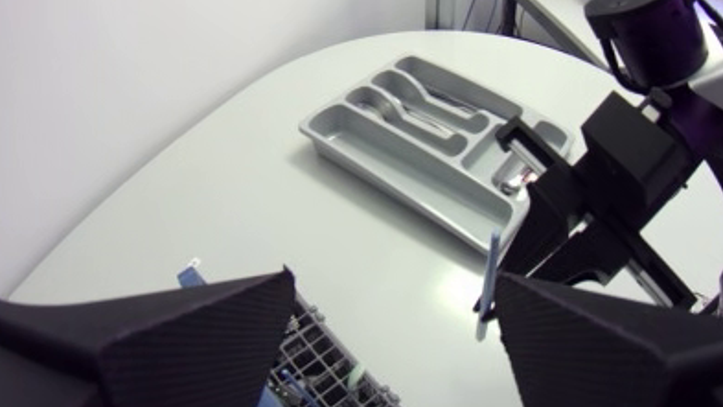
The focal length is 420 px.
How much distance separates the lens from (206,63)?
2.466 feet

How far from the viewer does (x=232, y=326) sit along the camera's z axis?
0.257 feet

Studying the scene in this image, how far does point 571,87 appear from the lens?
0.750 meters

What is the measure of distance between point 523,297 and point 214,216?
1.948 ft

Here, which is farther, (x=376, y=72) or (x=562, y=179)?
(x=376, y=72)

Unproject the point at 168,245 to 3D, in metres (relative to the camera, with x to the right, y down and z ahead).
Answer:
(-0.296, 0.068, 0.589)

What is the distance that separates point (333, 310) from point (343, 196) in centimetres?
18.4

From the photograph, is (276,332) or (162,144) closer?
(276,332)

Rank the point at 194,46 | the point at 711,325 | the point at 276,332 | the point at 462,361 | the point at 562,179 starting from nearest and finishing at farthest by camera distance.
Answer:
the point at 711,325, the point at 276,332, the point at 562,179, the point at 462,361, the point at 194,46

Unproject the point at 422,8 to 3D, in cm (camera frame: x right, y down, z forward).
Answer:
(19.3, -64.6, 126.5)

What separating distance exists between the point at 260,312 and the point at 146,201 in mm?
662

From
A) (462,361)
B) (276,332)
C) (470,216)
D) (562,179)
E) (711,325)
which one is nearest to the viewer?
(711,325)

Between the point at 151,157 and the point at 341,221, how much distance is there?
0.428m

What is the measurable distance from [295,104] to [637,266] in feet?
2.278

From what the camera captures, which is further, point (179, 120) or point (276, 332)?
point (179, 120)

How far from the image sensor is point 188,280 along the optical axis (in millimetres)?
291

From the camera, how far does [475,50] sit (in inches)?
33.89

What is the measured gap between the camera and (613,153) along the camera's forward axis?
159 mm

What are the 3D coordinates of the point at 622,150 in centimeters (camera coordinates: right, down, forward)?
(11.4, -2.2, 15.6)

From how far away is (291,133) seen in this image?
2.378 ft

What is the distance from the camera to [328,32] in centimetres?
98.5

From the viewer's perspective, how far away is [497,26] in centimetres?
146.9

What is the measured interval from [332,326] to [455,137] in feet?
1.117
